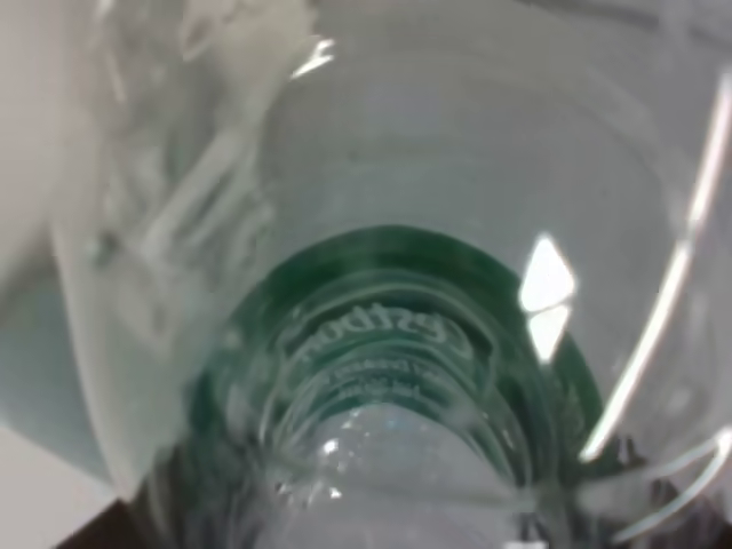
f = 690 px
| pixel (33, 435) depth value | 10 inches |
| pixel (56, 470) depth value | 10 inches |
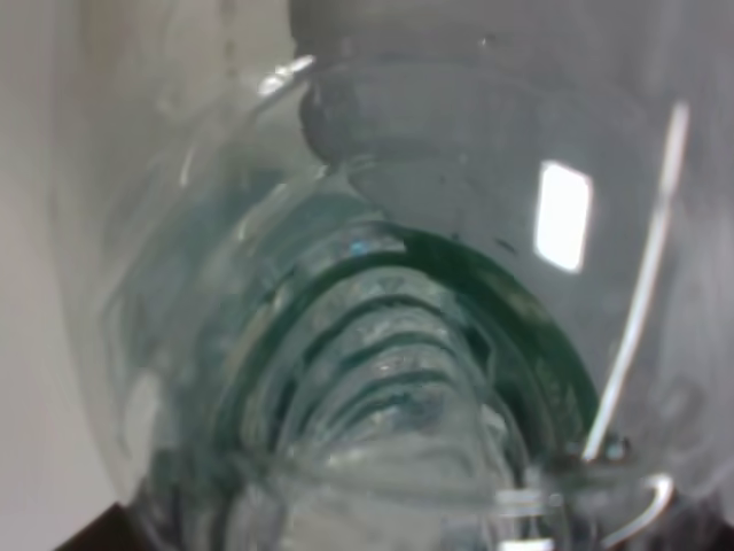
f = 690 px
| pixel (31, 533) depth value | 8 inches |
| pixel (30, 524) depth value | 8 inches |
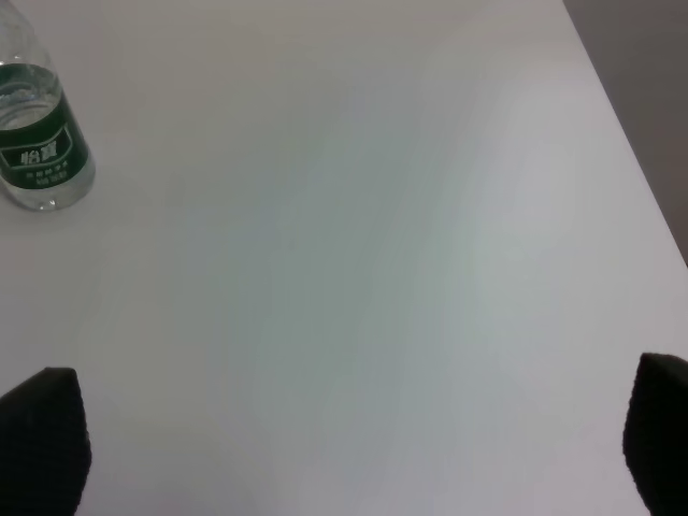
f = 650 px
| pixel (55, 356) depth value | 15 inches |
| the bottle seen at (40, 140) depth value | 15 inches |
